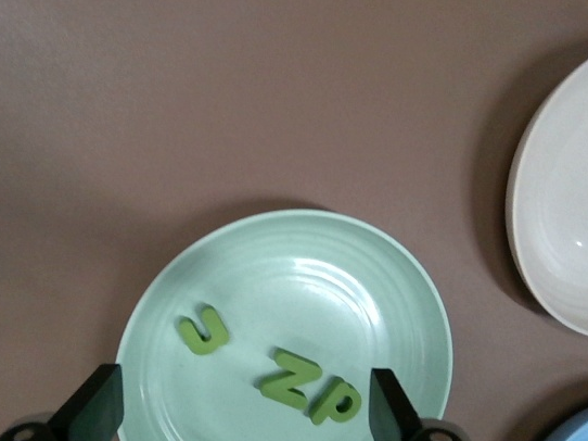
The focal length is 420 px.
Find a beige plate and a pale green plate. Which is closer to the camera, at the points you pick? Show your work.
Beige plate: pixel (574, 213), depth ≈ 29.0 cm
Pale green plate: pixel (281, 278), depth ≈ 25.1 cm
Depths: 25.1 < 29.0
Closer to the camera: pale green plate
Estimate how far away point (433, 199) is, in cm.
27.2
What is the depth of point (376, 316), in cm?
26.6
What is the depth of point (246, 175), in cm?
24.6
